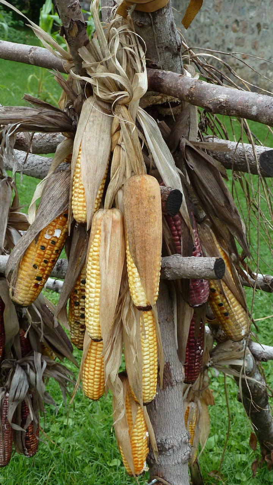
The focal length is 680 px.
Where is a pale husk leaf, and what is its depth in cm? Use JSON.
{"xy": [93, 149], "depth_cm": 94.7}
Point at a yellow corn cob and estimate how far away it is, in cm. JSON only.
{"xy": [93, 288], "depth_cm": 92.6}
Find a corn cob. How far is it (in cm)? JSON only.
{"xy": [140, 245], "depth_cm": 90.0}
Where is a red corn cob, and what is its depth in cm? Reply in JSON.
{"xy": [197, 284], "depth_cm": 99.9}
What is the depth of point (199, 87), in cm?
90.8
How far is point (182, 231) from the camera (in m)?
1.001
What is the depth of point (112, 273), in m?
0.918
